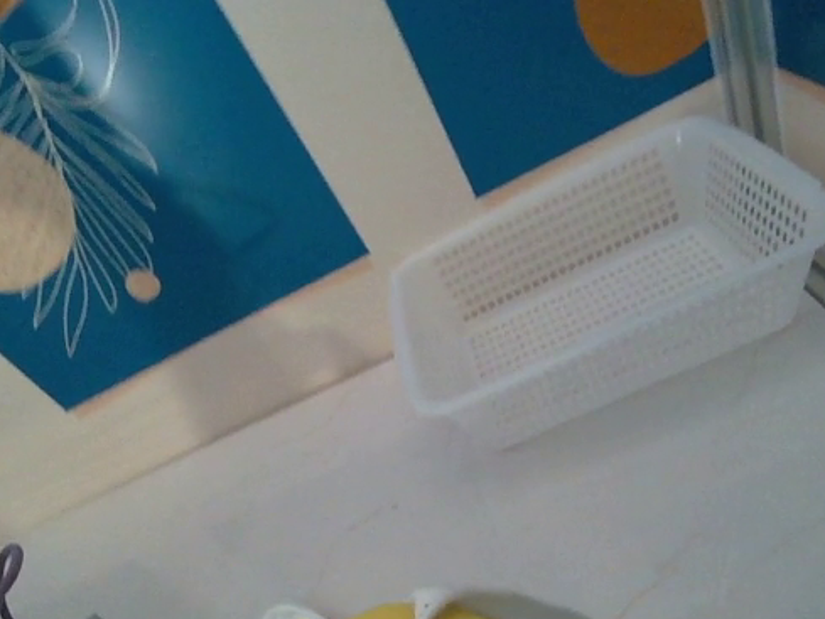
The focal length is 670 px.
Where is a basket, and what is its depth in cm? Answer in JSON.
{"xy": [657, 257], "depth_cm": 67.1}
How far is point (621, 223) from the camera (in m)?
0.688
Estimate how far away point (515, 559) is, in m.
0.512
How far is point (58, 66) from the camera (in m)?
0.560
